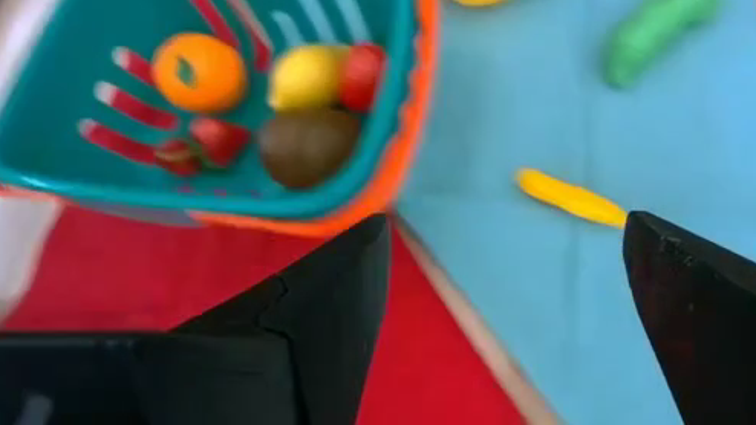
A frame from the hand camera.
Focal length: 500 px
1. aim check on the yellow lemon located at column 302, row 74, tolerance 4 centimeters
no
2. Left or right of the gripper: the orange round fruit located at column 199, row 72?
left
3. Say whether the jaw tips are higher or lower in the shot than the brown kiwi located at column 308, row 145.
lower
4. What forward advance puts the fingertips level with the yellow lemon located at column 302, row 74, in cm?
about 21 centimeters
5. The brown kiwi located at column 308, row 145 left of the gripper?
yes
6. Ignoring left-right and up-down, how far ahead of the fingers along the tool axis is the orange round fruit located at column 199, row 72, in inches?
about 8 inches
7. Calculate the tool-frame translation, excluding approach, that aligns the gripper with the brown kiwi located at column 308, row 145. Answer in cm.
9 centimeters to the left, then 3 centimeters down
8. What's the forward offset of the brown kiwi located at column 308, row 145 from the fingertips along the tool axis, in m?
about 0.17 meters
